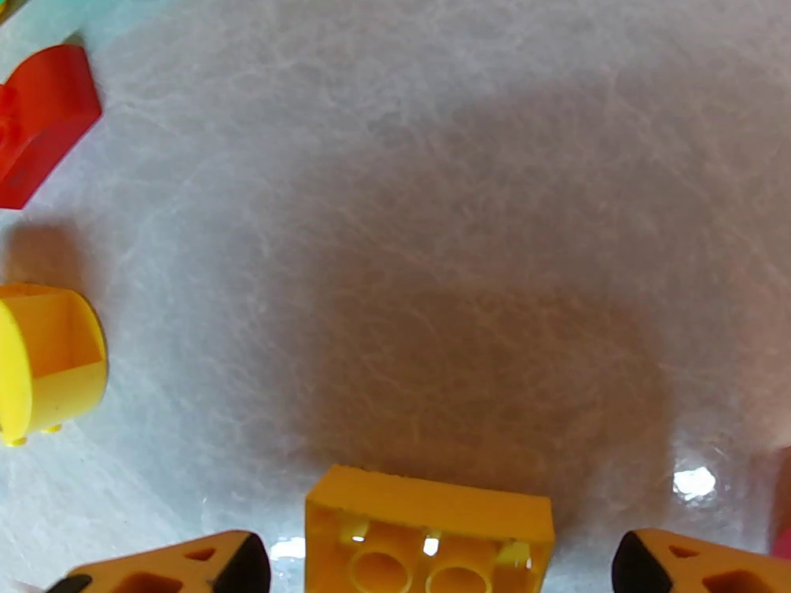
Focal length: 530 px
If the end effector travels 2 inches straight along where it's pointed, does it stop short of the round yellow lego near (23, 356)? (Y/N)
N
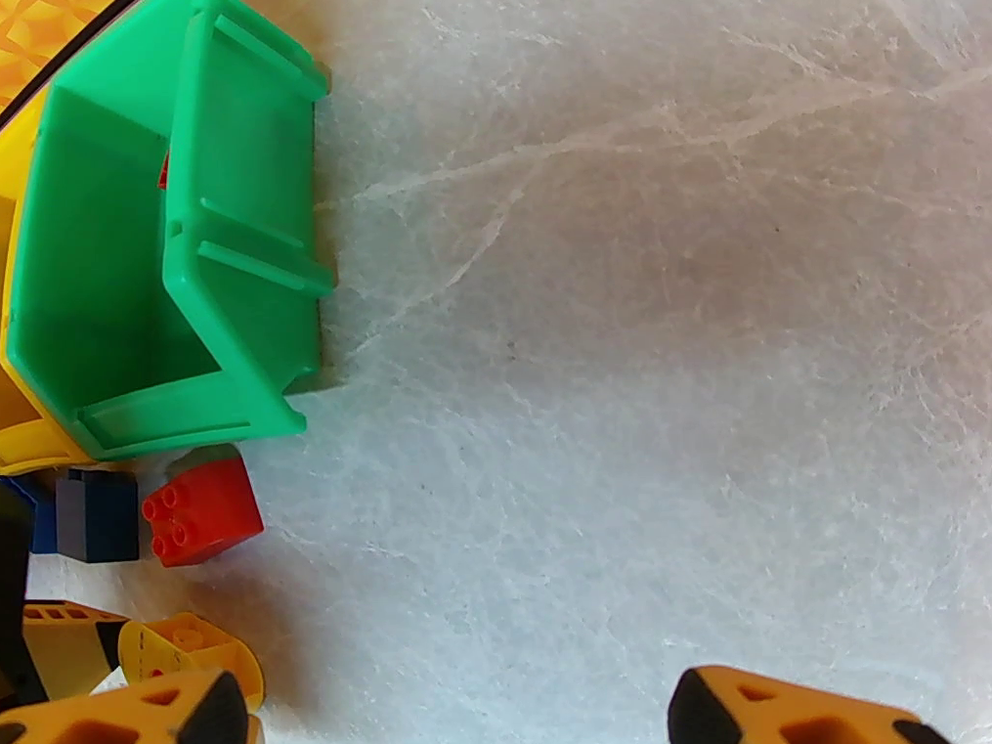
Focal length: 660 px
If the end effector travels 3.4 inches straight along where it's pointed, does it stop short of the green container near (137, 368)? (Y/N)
Y
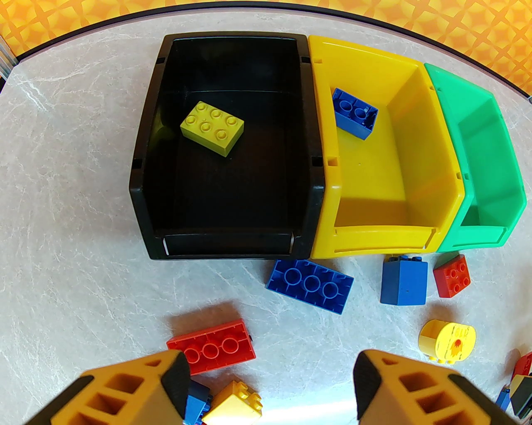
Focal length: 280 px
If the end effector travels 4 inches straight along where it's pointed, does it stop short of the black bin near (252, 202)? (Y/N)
Y
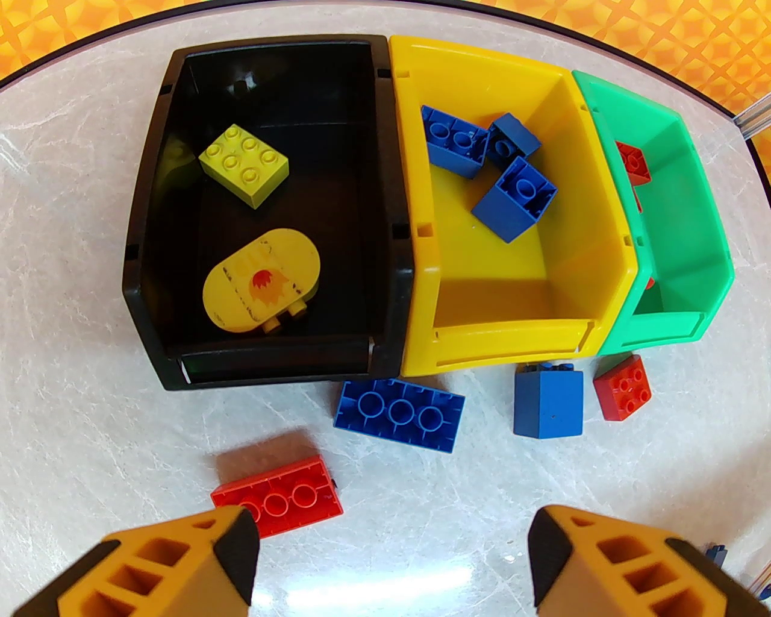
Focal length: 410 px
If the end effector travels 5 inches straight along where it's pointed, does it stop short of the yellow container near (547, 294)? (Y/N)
Y
